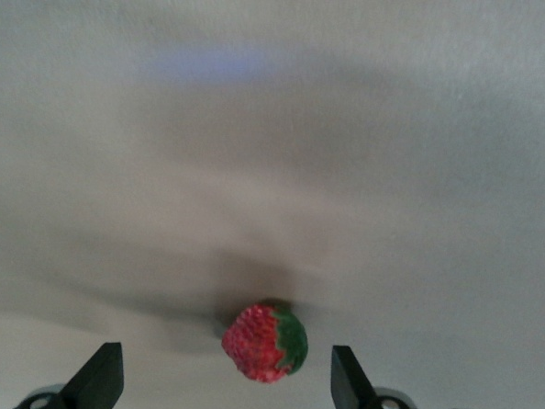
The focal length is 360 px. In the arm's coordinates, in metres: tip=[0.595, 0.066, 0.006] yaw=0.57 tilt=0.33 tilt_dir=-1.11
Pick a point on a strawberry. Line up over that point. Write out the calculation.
Strawberry: pixel (266, 345)
Where the gripper would land: (230, 351)
Error right in the image ≈ 0.017 m
Error up in the image ≈ 0.017 m
Image right, in the arm's axes = (cos(yaw), sin(yaw)) = (cos(0.57), sin(0.57)) = (0.842, 0.540)
Image up, in the arm's axes = (-sin(yaw), cos(yaw)) = (-0.540, 0.842)
Move = error right · image right + error up · image up = 0.017 · (0.842, 0.540) + 0.017 · (-0.540, 0.842) = (0.005, 0.023) m
Target = tip + move = (0.595, 0.066) + (0.005, 0.023) = (0.600, 0.089) m
Length of the move = √(0.005² + 0.023²) = 0.024 m
Already lined up (within 0.02 m)? 0.024 ≥ 0.02, so no
